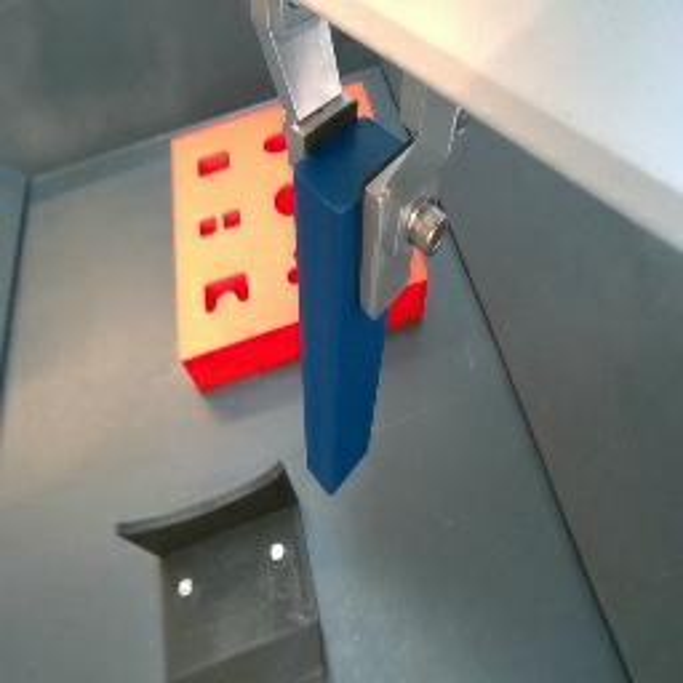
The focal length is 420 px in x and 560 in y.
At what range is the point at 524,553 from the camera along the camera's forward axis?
32.9cm

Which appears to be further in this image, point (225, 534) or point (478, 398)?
point (478, 398)

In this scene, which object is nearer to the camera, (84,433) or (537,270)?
(537,270)

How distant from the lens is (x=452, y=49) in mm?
72

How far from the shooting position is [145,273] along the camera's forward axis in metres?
0.470

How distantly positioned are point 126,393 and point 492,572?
0.356m

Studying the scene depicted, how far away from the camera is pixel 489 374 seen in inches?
15.36

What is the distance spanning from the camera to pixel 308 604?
0.321 m

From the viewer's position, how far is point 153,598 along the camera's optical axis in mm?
337

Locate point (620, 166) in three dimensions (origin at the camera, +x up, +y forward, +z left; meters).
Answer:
(0.020, 0.061, -0.043)

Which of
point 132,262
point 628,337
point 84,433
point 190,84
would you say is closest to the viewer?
point 628,337

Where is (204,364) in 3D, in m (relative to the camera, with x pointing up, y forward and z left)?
(-0.015, 0.376, 0.117)

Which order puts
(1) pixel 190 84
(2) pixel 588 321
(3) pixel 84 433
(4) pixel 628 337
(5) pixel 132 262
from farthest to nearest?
1. (1) pixel 190 84
2. (5) pixel 132 262
3. (3) pixel 84 433
4. (2) pixel 588 321
5. (4) pixel 628 337

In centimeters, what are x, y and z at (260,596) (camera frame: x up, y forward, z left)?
(-15.0, 32.5, 5.8)

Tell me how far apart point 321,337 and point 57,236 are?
48.8cm

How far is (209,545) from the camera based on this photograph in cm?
34.3

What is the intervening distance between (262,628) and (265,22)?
310 millimetres

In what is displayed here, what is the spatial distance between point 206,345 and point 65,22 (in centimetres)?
35.7

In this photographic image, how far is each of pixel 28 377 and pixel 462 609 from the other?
450 mm

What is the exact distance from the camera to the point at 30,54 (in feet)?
1.578

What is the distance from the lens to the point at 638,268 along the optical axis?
12.11 inches

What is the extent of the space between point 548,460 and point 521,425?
0.032 m

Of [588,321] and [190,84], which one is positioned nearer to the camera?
[588,321]
